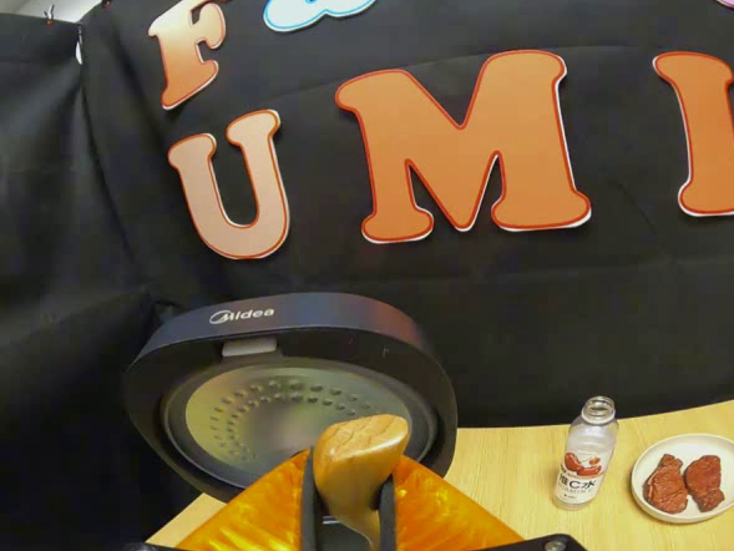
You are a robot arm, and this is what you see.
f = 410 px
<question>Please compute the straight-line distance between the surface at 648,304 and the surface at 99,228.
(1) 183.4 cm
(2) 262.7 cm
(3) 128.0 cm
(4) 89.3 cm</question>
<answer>(3)</answer>
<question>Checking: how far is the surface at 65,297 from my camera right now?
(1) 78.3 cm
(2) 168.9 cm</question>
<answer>(1)</answer>
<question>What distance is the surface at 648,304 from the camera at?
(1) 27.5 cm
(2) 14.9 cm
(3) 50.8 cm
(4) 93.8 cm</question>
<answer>(3)</answer>
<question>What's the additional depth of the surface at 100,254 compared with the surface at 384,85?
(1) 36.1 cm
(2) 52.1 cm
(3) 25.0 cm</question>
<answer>(1)</answer>
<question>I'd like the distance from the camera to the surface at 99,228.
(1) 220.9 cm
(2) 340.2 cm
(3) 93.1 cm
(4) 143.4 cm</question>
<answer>(3)</answer>
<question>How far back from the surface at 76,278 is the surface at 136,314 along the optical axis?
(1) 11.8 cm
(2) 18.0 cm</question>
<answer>(2)</answer>
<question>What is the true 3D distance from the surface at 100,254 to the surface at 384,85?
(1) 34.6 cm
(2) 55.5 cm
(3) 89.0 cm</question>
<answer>(3)</answer>
